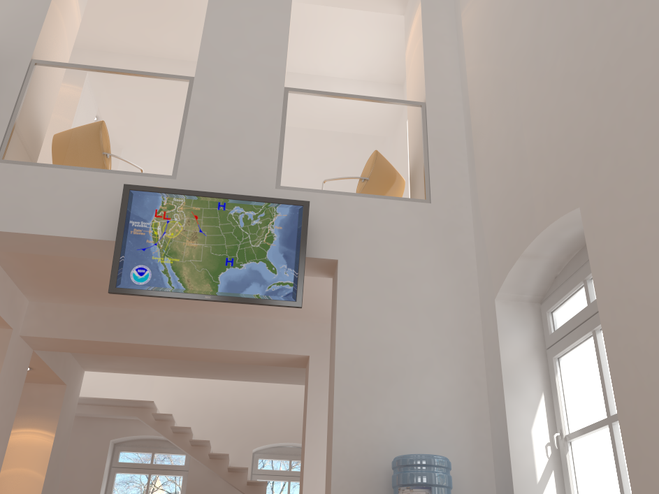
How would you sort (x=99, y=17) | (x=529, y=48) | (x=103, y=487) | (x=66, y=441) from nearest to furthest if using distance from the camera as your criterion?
(x=529, y=48), (x=99, y=17), (x=66, y=441), (x=103, y=487)

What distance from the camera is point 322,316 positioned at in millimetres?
7003

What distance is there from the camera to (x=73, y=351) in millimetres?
7160

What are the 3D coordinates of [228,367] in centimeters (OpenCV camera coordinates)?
(-144, 173, 891)

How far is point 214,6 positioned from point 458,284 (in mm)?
3525

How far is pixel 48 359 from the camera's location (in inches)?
303

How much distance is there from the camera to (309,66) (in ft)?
28.0

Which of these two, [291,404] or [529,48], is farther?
[291,404]

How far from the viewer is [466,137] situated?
554 cm

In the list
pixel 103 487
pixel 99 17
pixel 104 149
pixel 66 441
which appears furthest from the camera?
pixel 103 487

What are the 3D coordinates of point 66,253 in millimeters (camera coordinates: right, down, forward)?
(-2084, 55, 4916)

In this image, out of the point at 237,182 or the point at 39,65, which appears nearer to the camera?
the point at 237,182

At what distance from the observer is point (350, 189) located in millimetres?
5189

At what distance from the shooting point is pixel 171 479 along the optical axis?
11.8 m

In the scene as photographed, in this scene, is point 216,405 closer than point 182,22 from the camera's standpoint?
No

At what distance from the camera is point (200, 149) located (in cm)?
516

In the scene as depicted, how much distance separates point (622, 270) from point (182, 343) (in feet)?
16.7

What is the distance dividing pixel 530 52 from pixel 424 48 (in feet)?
6.35

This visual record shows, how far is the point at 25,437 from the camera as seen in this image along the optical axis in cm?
813

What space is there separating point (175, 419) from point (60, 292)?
4388 mm

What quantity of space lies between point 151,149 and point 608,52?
138 inches

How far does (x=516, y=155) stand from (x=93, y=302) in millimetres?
4839

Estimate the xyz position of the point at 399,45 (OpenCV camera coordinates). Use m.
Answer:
(0.92, -2.66, 8.14)
